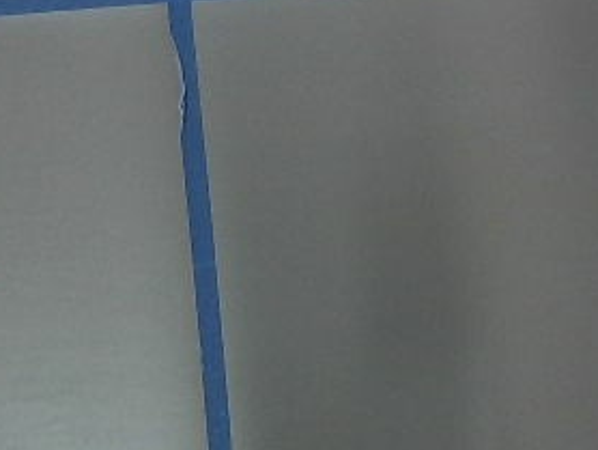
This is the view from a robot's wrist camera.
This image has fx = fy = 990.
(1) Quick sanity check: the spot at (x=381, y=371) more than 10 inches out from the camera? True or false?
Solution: true
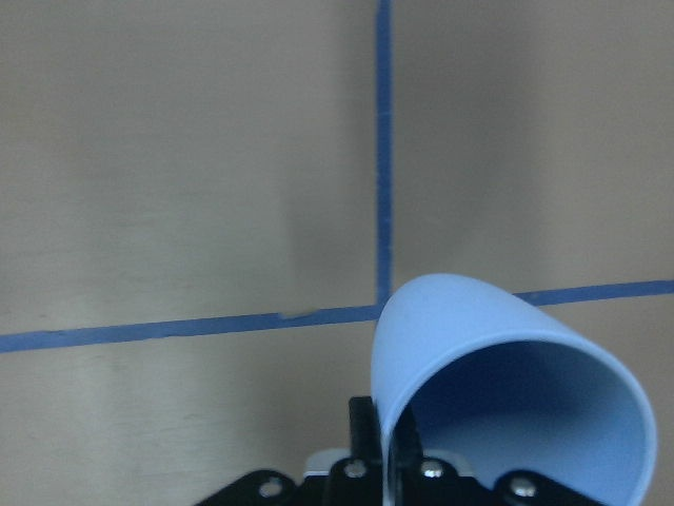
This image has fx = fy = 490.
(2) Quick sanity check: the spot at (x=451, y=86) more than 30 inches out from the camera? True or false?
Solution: false
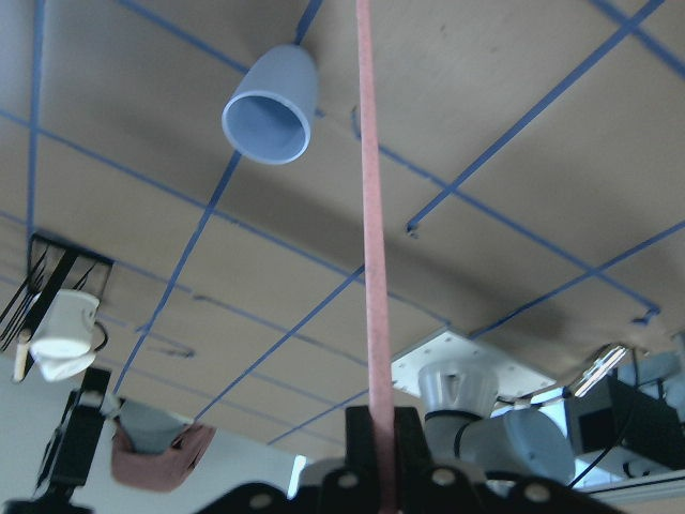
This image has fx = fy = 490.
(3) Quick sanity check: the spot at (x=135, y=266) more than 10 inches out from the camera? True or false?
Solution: true
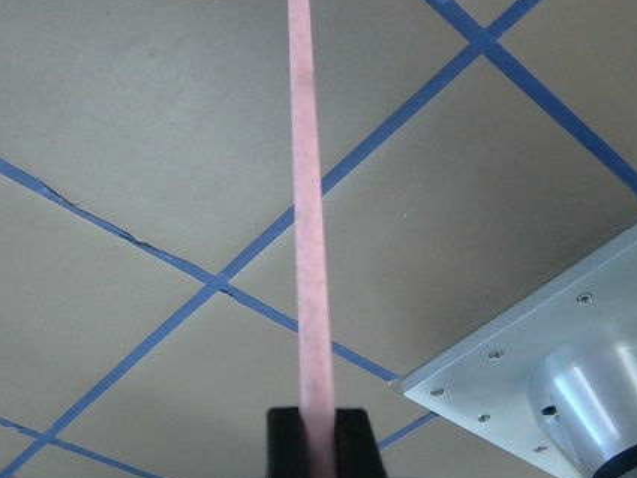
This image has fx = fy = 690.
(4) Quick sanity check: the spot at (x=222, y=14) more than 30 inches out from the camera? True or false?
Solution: false
